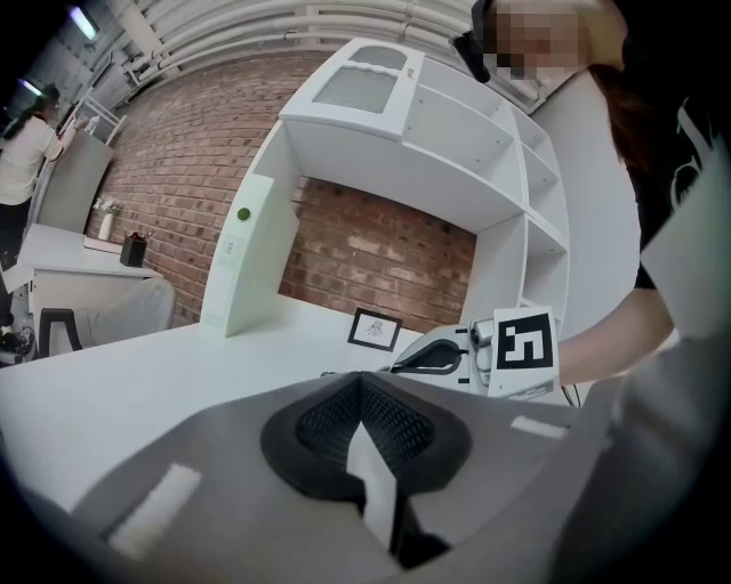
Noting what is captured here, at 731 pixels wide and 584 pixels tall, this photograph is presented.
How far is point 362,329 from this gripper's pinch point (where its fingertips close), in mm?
416

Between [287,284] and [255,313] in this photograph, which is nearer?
[255,313]

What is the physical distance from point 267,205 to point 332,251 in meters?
0.332

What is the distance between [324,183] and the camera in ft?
2.015

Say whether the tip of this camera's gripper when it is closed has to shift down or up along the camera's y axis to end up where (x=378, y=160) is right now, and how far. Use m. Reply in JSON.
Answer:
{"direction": "up", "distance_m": 0.395}

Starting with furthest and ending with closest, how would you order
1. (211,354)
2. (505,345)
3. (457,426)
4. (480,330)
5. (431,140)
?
(431,140), (211,354), (480,330), (505,345), (457,426)

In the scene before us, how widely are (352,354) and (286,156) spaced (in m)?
0.569

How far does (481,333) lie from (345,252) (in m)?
0.530

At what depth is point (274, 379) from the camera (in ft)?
0.736

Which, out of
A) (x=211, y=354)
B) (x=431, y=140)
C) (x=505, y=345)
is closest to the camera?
(x=505, y=345)

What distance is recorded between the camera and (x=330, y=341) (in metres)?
0.477

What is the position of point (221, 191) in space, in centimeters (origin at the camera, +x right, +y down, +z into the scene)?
(-61.3, -42.8, 56.9)

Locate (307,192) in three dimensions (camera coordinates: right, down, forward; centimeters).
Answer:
(-20.9, -37.9, 60.8)

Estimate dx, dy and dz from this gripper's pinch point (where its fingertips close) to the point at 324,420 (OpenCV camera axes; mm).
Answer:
(-24, 6, -45)

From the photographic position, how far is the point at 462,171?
338 millimetres

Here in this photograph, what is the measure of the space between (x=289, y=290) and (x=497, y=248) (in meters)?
0.728

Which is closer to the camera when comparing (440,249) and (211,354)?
(211,354)

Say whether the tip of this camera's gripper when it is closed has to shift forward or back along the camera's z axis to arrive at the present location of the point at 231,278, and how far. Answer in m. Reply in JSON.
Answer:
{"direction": "forward", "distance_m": 0.165}

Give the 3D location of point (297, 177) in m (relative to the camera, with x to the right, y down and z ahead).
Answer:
(-0.216, -0.379, 0.507)

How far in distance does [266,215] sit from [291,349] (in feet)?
0.938

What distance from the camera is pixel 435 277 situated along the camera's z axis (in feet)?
2.151

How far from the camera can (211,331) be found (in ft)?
0.880

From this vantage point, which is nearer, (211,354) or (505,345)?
(505,345)

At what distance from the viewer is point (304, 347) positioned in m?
0.379

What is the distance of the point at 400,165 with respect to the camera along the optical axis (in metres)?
0.394

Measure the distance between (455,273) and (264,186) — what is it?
708 millimetres

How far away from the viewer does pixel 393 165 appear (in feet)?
1.316
